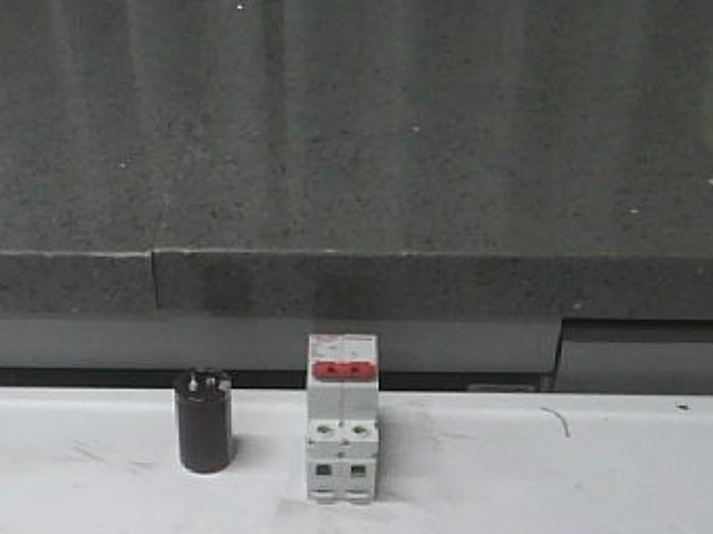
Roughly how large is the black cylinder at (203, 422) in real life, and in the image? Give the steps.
Real size ≈ 5.5 cm
Opposite edges: (202, 370), (205, 471)
Size in pixels = √((205 − 202)² + (471 − 370)²) = 101 px
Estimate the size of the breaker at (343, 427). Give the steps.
Real size ≈ 8.3 cm
Opposite edges: (343, 335), (343, 499)
Size in pixels = 499 − 335 = 164 px
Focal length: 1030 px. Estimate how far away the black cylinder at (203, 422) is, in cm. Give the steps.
Distance from the camera = focal length × real size ÷ size in pixels = 1030 × 5.5 ÷ 101 = 56.1 cm
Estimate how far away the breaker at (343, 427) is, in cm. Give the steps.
Distance from the camera = focal length × real size ÷ size in pixels = 1030 × 8.3 ÷ 164 = 52.1 cm
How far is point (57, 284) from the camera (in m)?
0.570
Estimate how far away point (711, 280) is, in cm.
53.4
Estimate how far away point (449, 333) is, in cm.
58.6
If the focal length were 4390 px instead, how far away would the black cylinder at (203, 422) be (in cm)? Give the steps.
Distance from the camera = focal length × real size ÷ size in pixels = 4390 × 5.5 ÷ 101 = 239.1 cm
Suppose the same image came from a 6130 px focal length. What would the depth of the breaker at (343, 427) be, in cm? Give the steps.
Distance from the camera = focal length × real size ÷ size in pixels = 6130 × 8.3 ÷ 164 = 310.2 cm
